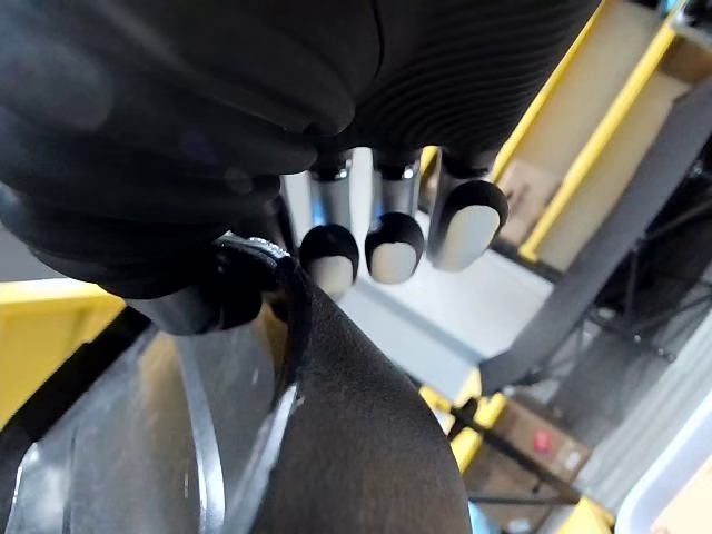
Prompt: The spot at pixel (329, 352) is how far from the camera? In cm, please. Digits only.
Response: 7.7

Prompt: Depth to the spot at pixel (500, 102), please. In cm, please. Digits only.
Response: 6.9

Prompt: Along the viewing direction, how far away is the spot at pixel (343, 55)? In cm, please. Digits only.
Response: 5.0

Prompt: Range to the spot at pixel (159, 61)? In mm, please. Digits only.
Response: 41

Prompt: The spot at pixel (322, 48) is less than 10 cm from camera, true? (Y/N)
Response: Y

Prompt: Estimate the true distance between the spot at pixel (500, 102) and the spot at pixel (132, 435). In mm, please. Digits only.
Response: 124

